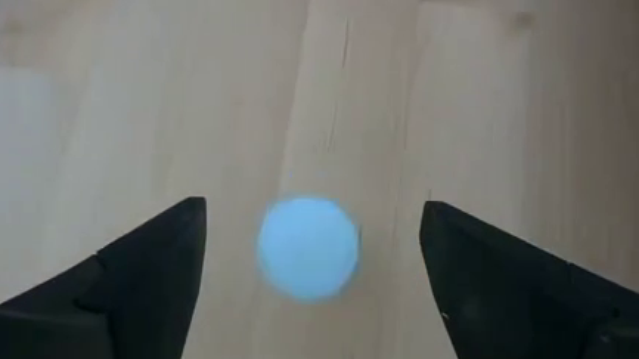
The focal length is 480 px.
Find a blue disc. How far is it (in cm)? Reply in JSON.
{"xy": [310, 248], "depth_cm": 12.1}
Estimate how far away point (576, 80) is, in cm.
19.4
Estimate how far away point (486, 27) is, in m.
0.205
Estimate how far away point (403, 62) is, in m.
0.204
